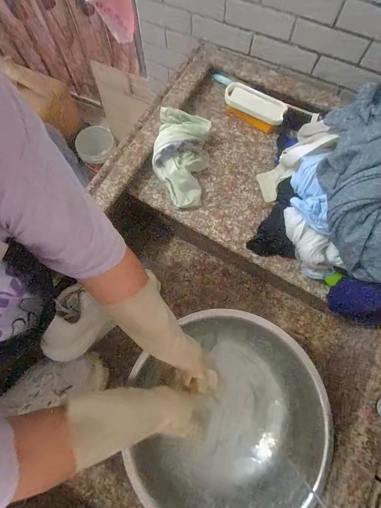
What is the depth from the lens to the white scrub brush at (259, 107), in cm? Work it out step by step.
Opposite edges: (224, 95), (282, 122)
Real size parallel to the image plane: about 15.1 cm
Size in pixels = sqrt((282 - 224)^2 + (122 - 95)^2) = 64 px
Focal length: about 260 px
Distance = focal length * real size / size in pixels = 260 * 15.1 / 64 = 61.3 cm
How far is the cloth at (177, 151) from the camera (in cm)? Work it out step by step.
Opposite edges: (193, 115), (177, 208)
Real size parallel to the image plane: about 19.9 cm
Size in pixels = sqrt((193 - 177)^2 + (208 - 115)^2) = 94 px
Distance = focal length * real size / size in pixels = 260 * 19.9 / 94 = 55.0 cm
